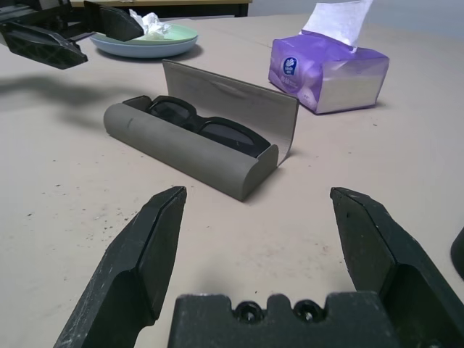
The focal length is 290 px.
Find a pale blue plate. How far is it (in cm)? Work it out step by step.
Pixel: (123, 50)
Opposite edges: (96, 46), (192, 47)
Size in the image = sqrt((192 - 96)^2 + (47 - 46)^2) = 96 px
Actual size ≈ 15.9 cm
Depth = focal length * actual size / size in the image = 290 * 15.9 / 96 = 48.0 cm
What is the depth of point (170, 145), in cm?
23.3
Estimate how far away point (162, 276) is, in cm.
9.6
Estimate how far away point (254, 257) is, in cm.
17.6
